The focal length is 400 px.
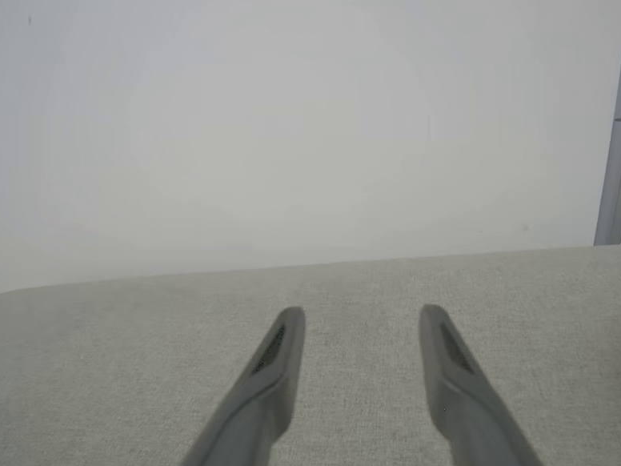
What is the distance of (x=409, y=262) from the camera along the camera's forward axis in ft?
1.413

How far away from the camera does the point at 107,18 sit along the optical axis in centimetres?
54.7

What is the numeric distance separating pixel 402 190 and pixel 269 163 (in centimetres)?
20.6

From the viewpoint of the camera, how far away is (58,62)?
1.945 ft

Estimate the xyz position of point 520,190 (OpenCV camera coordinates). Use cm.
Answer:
(31.1, -6.4, 55.5)

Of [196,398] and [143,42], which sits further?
[143,42]

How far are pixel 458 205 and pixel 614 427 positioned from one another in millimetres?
411

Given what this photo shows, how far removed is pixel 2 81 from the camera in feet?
2.045

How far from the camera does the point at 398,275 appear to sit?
1.334 feet

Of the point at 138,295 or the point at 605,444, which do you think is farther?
the point at 138,295

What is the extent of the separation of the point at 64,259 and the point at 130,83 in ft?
1.189

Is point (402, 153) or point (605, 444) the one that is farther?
point (402, 153)

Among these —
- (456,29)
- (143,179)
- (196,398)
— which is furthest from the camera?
(143,179)

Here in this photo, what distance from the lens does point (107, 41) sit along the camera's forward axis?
56.4cm

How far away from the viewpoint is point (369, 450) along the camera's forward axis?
233mm

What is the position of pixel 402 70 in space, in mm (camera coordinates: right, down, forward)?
(122, -215, 517)

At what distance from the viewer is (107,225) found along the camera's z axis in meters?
0.707

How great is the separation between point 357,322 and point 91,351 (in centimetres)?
25.7

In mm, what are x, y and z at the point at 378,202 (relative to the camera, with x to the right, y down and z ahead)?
(105, -47, 605)

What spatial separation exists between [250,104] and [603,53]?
469mm

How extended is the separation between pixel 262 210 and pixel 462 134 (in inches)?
12.84

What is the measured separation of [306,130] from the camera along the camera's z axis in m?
0.576

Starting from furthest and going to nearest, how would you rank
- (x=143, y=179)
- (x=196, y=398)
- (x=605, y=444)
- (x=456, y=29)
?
(x=143, y=179), (x=456, y=29), (x=196, y=398), (x=605, y=444)
